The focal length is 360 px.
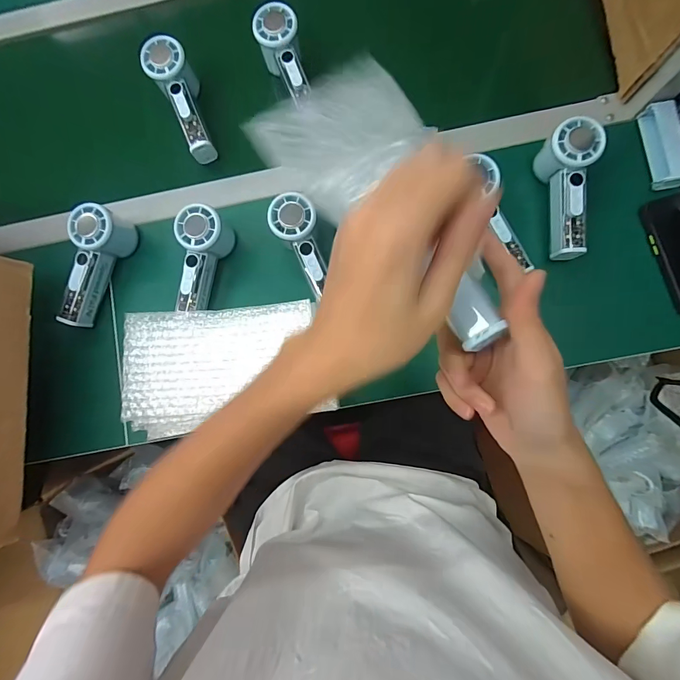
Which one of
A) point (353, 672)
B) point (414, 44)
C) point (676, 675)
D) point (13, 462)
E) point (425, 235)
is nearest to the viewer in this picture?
point (425, 235)

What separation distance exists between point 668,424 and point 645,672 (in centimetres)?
71.4

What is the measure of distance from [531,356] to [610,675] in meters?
0.203

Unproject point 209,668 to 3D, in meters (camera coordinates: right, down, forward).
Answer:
(-0.085, 0.215, 0.235)

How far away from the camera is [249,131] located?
277mm

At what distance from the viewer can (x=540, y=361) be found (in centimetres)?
20.8

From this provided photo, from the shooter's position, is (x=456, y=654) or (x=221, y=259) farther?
(x=221, y=259)

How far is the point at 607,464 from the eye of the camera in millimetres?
773

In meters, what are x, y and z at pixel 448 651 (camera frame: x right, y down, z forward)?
(0.069, 0.199, 0.229)

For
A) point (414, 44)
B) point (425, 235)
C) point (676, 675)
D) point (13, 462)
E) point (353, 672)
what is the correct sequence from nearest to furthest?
point (425, 235) → point (353, 672) → point (676, 675) → point (13, 462) → point (414, 44)

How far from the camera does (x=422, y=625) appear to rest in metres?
0.254

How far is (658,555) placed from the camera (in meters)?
0.757

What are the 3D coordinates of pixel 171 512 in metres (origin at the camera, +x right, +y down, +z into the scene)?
(-0.125, 0.128, 0.266)

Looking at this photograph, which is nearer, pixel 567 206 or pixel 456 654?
pixel 456 654

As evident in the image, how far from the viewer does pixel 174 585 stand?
74.9cm

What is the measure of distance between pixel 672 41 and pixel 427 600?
611 millimetres

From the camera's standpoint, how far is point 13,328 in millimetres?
396

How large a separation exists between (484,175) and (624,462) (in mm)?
725

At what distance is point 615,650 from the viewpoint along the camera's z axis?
265mm

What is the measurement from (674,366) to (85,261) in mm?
1210

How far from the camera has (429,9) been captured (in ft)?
2.241

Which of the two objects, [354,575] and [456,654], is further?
[354,575]

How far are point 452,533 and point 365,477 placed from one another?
5.71 inches
